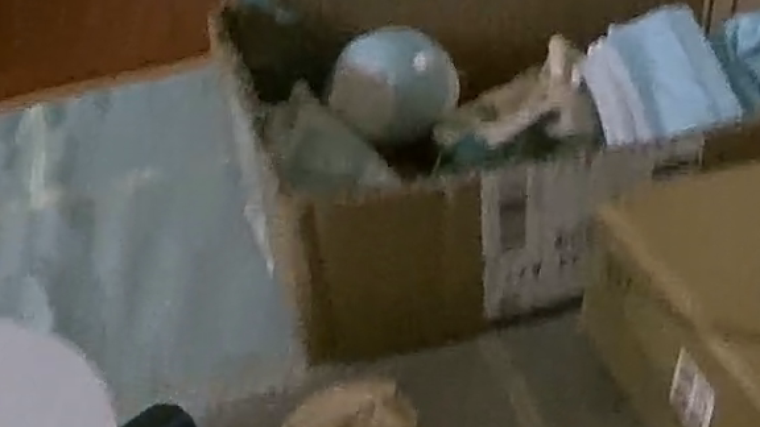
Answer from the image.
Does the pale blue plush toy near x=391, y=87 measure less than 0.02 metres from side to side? Nope
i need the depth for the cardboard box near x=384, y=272 Estimated at 28.8 centimetres.
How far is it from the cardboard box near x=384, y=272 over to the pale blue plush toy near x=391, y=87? Around 9.3 centimetres.
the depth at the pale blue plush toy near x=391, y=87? It's 35.8 centimetres away.
